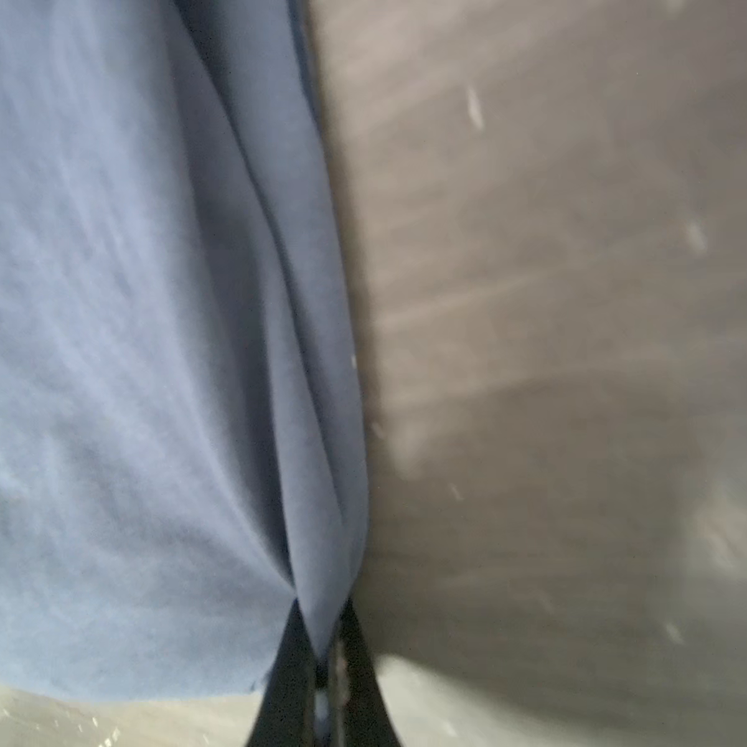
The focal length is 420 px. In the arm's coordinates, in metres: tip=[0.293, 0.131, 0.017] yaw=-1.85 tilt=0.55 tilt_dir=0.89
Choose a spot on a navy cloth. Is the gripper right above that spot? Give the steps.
Navy cloth: pixel (51, 335)
Spot straight below the gripper: (335, 597)
Gap right in the picture ≈ -0.049 m
Gap up in the picture ≈ 0.059 m
Picture right, in the arm's axes = (cos(yaw), sin(yaw)) = (cos(-1.85), sin(-1.85)) = (-0.276, -0.961)
Picture up, in the arm's axes = (-sin(yaw), cos(yaw)) = (0.961, -0.276)
Move = gap right * picture right + gap up * picture up = -0.049 * (-0.276, -0.961) + 0.059 * (0.961, -0.276) = (0.070, 0.031) m
New position = tip + move = (0.293, 0.131) + (0.070, 0.031) = (0.363, 0.162) m
Length of the move = sqrt(0.070^2 + 0.031^2) = 0.077 m
Lined up (within 0.02 m)? 0.077 >= 0.02, so no
